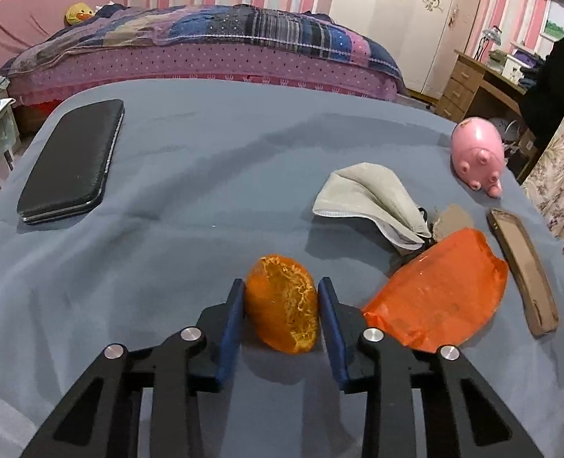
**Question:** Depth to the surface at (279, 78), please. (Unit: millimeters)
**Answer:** Its depth is about 951 millimeters.

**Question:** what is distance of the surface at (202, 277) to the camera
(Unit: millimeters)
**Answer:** It's 134 millimeters away.

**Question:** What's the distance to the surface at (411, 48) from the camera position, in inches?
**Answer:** Maybe 74.4 inches.

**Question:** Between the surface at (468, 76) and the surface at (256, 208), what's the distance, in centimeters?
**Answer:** About 232.2 centimeters, straight-line.

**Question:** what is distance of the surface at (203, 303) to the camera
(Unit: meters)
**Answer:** It's 0.124 meters away.

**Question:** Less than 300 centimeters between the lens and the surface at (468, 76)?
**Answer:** yes

